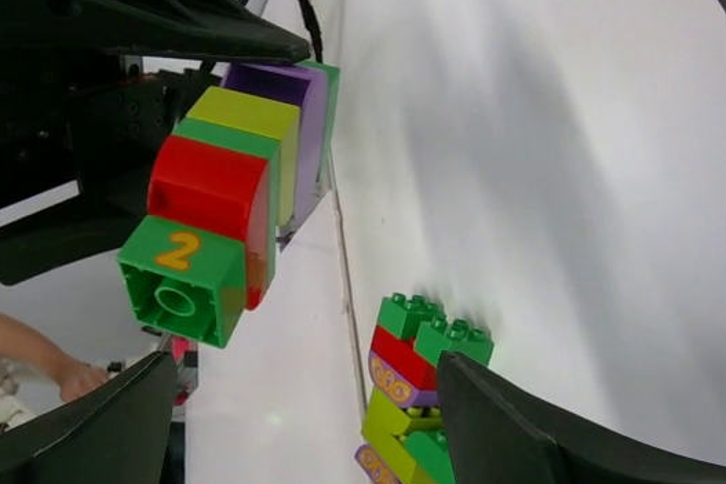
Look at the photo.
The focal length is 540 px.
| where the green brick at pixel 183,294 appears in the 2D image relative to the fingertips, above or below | above |
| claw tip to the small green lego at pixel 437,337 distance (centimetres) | 17.8 |
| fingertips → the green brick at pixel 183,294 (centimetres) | 4.0 |
